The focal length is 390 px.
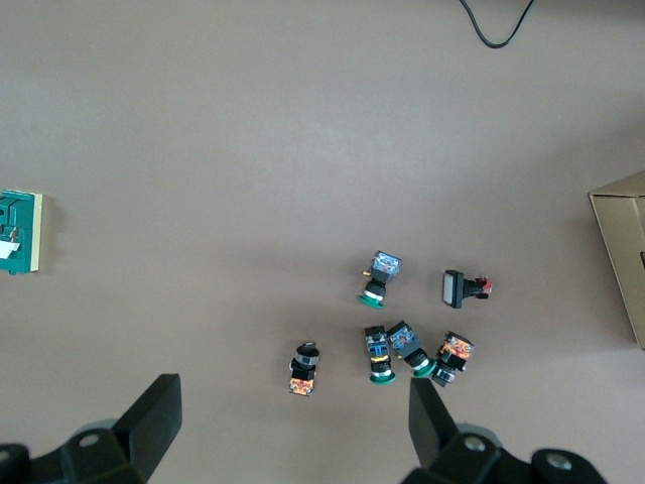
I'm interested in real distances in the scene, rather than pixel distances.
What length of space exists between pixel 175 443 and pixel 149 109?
1.715 feet

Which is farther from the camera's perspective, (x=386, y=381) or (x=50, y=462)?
(x=386, y=381)

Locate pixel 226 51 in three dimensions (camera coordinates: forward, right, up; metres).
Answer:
(0.550, -0.140, 0.272)

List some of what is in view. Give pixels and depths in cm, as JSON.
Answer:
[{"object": "load switch", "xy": [20, 232], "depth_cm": 56.1}]

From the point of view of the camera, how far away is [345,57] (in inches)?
21.38

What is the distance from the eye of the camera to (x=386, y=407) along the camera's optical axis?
602 mm

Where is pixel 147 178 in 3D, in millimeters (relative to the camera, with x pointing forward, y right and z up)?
(577, -263, 96)

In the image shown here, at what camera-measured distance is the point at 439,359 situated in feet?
1.865

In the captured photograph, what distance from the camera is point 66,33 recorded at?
0.557 metres

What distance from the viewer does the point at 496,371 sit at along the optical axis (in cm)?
58.6

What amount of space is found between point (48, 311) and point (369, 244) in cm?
51.3

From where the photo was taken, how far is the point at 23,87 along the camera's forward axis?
569 millimetres

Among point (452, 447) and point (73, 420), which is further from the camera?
point (73, 420)

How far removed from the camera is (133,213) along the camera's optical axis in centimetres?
58.4

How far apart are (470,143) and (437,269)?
185 millimetres

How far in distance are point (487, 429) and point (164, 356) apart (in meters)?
0.514

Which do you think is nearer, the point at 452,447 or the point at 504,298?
the point at 452,447

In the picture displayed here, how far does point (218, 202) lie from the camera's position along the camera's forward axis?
1.889 ft
